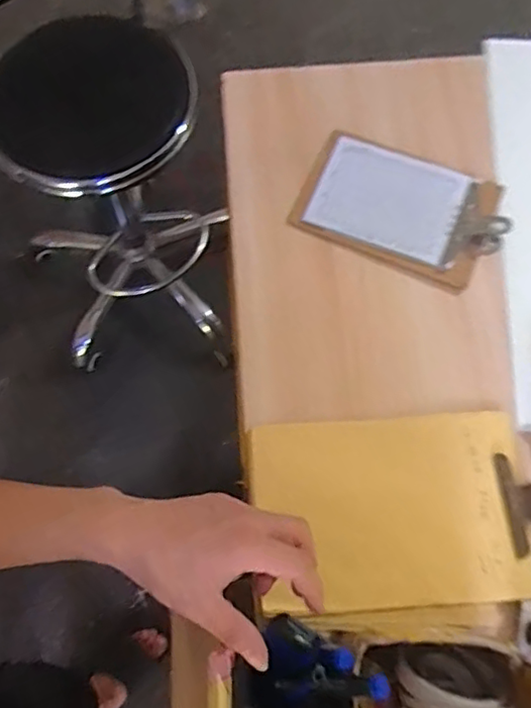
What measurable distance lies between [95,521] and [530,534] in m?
0.408

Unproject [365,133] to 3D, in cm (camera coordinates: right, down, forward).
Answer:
(12.1, -26.6, 75.7)

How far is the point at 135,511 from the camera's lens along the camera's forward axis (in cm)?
42.4

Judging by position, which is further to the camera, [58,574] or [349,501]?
[58,574]

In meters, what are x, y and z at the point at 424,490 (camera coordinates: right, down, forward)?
(0.155, 0.134, 0.604)

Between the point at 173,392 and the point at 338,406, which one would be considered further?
the point at 173,392

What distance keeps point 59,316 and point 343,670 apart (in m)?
1.244

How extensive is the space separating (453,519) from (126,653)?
95.5cm

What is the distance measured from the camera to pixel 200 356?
1.480 metres

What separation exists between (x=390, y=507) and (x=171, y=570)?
0.273 metres

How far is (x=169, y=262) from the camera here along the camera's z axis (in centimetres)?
146.1

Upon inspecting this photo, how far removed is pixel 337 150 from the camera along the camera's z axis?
0.747 metres

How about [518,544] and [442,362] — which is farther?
[442,362]

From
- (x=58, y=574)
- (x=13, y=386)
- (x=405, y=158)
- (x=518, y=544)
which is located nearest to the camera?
(x=518, y=544)

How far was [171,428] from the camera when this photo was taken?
1487 millimetres

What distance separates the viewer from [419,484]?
1.987ft

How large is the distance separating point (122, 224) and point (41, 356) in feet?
1.282

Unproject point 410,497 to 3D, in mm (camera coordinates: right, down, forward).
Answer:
(141, 140, 602)

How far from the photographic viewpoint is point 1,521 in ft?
1.332

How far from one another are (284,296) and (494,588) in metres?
0.355

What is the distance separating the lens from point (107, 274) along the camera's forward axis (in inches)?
55.77

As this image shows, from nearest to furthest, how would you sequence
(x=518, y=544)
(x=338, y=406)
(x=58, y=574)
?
(x=518, y=544) → (x=338, y=406) → (x=58, y=574)

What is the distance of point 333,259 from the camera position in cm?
70.3
